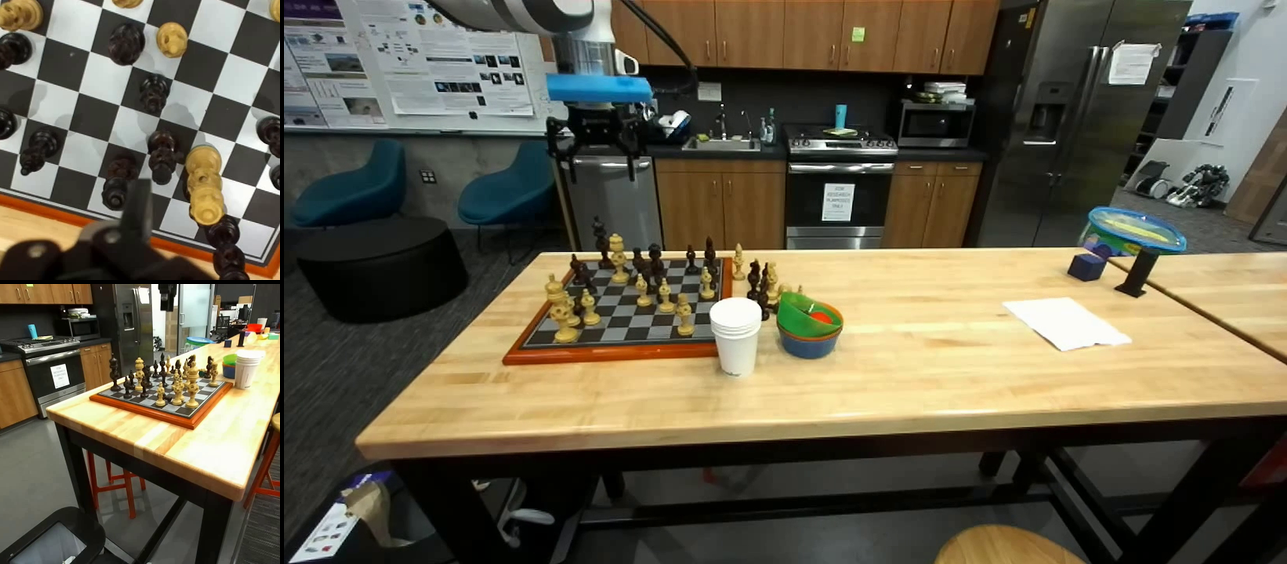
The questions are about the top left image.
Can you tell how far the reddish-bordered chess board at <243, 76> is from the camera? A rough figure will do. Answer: 37 cm.
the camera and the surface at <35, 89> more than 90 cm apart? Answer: No.
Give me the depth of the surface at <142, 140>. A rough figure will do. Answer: 41 cm.
